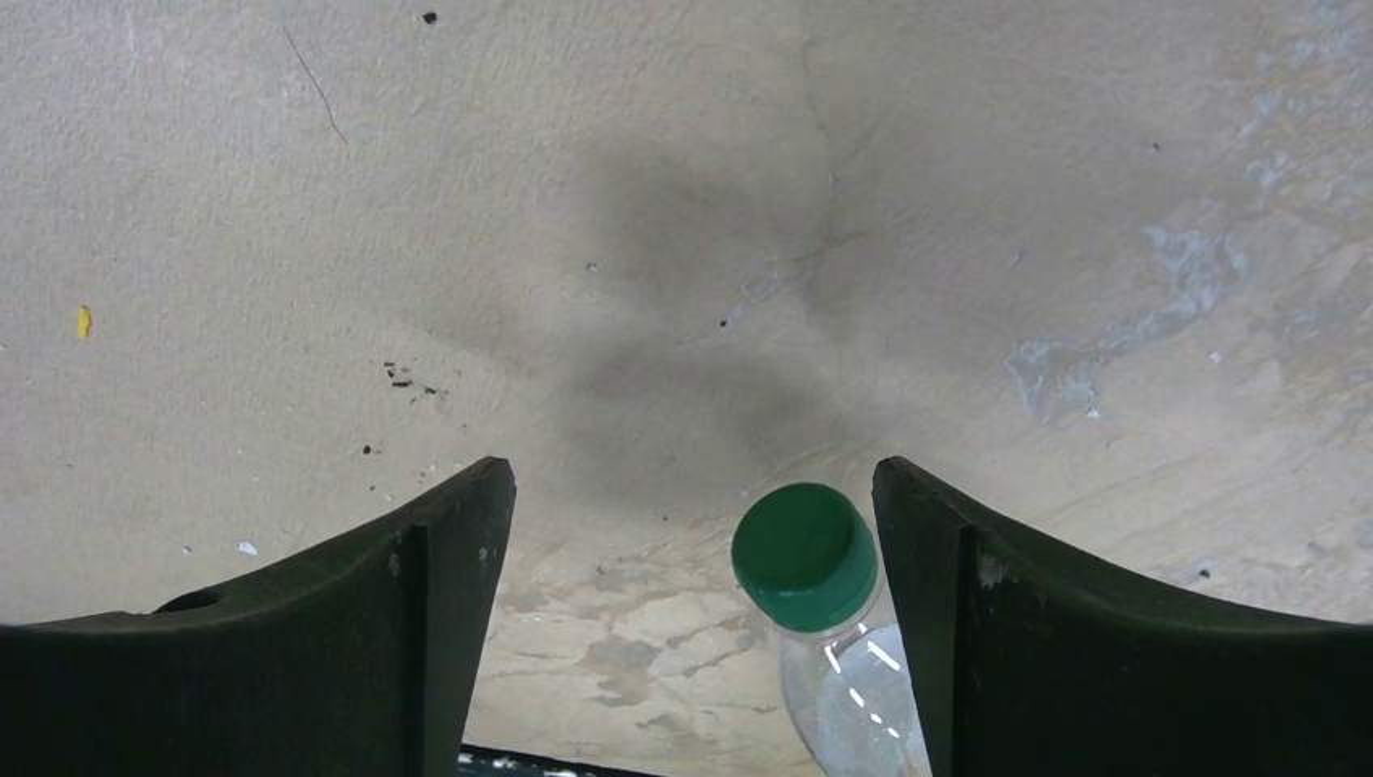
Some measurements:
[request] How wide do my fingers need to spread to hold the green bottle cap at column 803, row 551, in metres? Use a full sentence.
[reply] From the image, the width of the green bottle cap at column 803, row 551 is estimated at 0.031 metres.
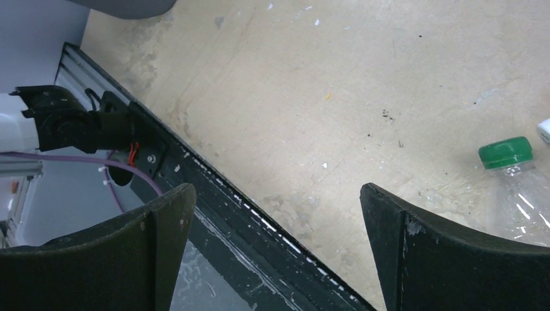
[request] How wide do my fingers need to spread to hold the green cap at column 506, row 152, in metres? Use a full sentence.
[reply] From the image, the width of the green cap at column 506, row 152 is estimated at 0.018 metres.
